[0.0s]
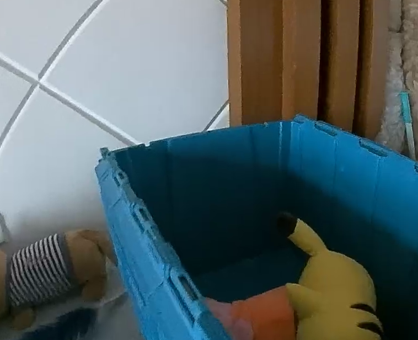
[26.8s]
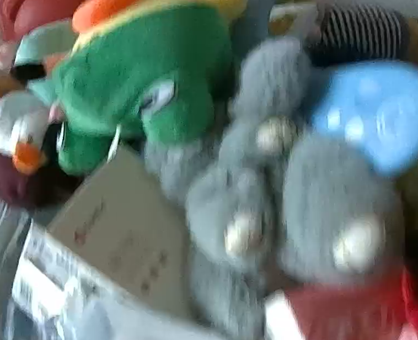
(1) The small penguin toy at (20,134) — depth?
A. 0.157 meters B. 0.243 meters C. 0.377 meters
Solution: B
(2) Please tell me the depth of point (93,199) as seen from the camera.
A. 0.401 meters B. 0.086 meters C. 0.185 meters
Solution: C
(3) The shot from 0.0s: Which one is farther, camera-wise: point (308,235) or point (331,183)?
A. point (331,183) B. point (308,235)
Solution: A
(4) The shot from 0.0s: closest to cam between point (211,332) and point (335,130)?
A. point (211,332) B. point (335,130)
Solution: A
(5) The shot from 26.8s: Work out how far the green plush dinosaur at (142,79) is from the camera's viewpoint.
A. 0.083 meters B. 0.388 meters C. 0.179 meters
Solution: C
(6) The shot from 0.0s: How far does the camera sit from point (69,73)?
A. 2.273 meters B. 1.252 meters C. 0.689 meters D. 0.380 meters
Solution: C
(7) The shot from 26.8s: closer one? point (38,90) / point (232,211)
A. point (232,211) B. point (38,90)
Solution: A
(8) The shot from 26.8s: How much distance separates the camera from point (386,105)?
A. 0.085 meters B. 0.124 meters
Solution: B
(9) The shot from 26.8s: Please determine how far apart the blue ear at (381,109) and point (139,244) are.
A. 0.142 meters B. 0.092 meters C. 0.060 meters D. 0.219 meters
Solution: A
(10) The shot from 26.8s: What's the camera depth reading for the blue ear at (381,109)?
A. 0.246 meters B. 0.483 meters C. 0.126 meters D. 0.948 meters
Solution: C
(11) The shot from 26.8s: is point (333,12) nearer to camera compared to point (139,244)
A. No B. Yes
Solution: A
